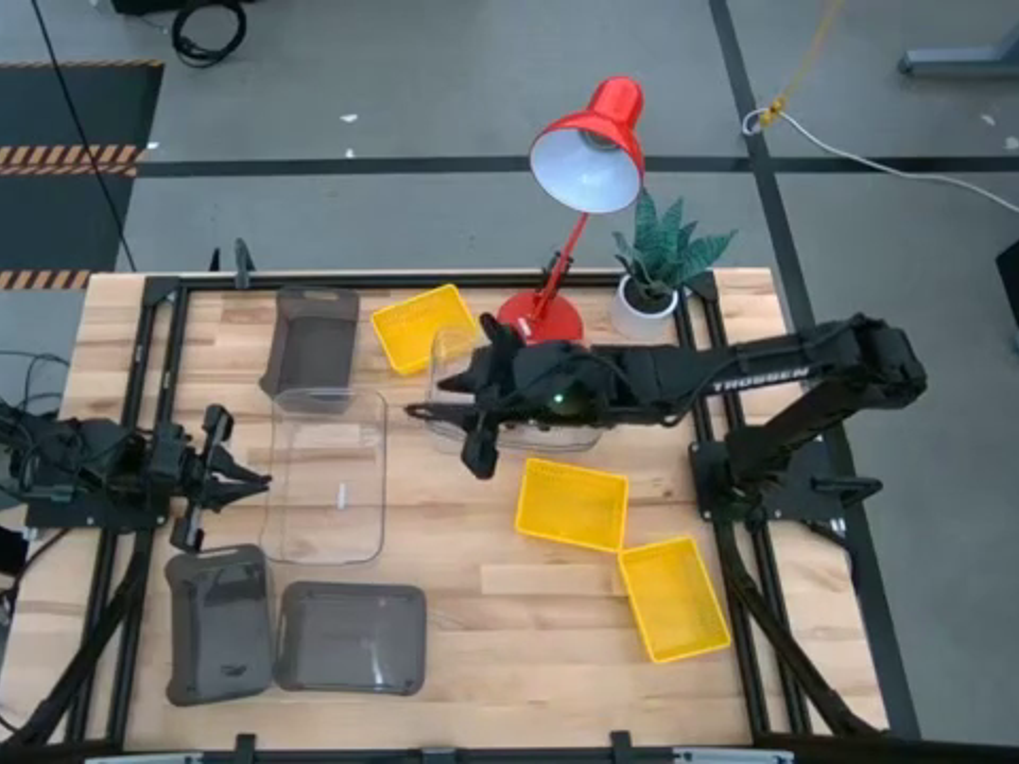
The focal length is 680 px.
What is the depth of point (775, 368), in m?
0.65
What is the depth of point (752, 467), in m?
0.89
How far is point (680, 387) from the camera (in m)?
0.67
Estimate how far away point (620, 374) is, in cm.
69.2
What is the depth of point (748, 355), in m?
0.67
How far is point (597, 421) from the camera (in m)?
0.71
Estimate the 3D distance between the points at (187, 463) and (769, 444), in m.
0.73
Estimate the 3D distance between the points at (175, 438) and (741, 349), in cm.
62.4
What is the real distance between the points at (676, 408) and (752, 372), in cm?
7.9
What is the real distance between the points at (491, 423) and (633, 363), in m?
0.17
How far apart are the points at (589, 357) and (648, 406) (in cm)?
9.0
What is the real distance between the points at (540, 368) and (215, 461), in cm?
41.9
